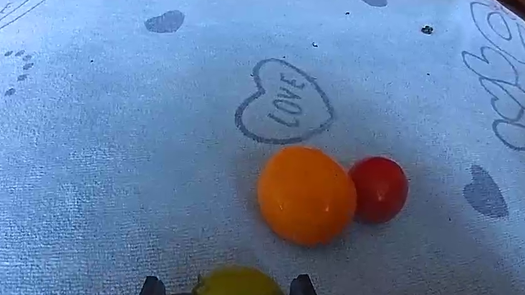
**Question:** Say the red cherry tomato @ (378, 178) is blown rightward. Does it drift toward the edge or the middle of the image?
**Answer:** The edge.

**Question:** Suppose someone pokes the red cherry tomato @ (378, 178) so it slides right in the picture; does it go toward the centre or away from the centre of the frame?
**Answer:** Away from the centre.

